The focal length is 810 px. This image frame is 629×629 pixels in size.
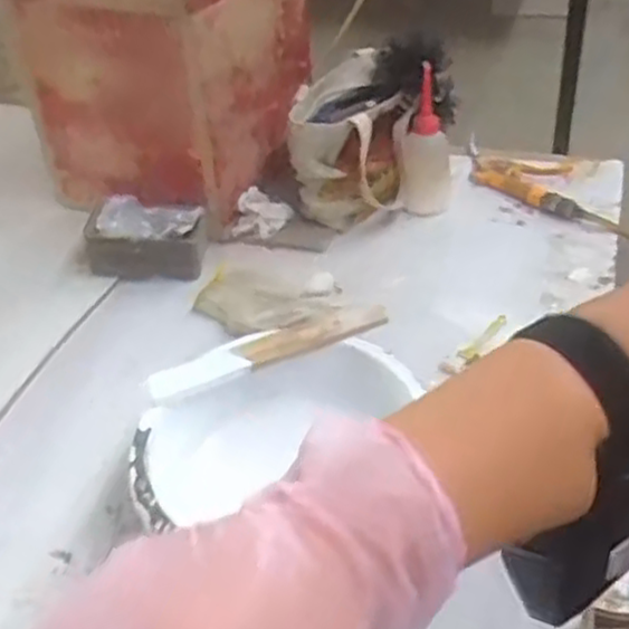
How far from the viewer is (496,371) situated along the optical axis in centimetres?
30.7

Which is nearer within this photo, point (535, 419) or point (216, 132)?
point (535, 419)

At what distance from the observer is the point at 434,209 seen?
38.67 inches

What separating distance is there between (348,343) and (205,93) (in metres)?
0.347

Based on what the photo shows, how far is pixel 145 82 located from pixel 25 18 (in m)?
0.161

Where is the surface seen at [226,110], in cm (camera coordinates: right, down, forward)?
(-9.9, -22.9, 89.7)

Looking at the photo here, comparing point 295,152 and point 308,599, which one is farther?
point 295,152

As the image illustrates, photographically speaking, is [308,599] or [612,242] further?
[612,242]

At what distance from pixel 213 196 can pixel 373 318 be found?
0.322 m

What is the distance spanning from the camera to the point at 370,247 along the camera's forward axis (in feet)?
3.030

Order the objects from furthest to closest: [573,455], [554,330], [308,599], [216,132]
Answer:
[216,132] > [554,330] > [573,455] > [308,599]

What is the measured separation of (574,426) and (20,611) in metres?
0.505

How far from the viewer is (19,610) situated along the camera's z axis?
2.106 ft

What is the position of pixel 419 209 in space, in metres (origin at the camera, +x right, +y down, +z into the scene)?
(0.129, -0.129, 0.980)

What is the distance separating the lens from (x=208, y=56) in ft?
2.755

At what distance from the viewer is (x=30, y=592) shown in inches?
25.71

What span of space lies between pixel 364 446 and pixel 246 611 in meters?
0.063

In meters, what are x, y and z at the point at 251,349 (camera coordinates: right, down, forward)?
(-0.051, 0.028, 0.675)

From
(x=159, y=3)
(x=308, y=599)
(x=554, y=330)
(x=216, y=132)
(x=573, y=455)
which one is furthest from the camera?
(x=216, y=132)

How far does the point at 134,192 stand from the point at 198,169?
112mm

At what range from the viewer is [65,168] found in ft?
3.345

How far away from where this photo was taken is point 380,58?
0.965 meters

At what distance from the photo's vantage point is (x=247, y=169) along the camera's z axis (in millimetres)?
959
